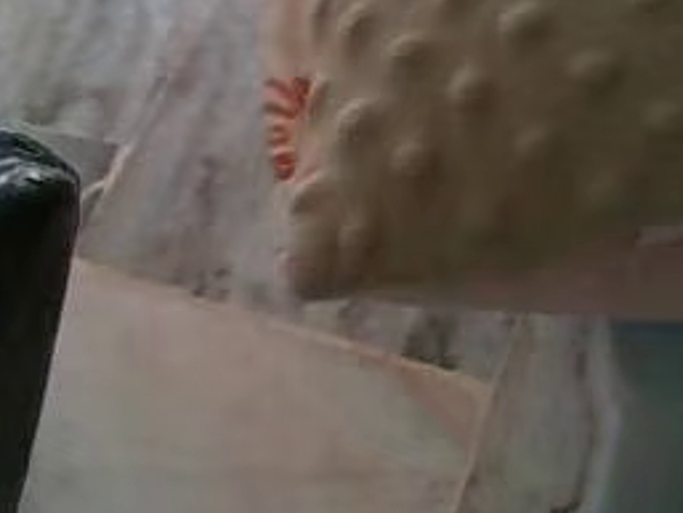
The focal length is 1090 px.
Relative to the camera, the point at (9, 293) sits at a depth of 8.2 cm.
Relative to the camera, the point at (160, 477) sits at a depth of 69.3 cm.
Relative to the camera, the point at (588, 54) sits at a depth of 21.8 cm.
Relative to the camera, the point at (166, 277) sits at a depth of 76.7 cm.
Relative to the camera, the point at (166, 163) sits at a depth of 81.4 cm.
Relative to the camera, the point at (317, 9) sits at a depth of 25.4 cm.
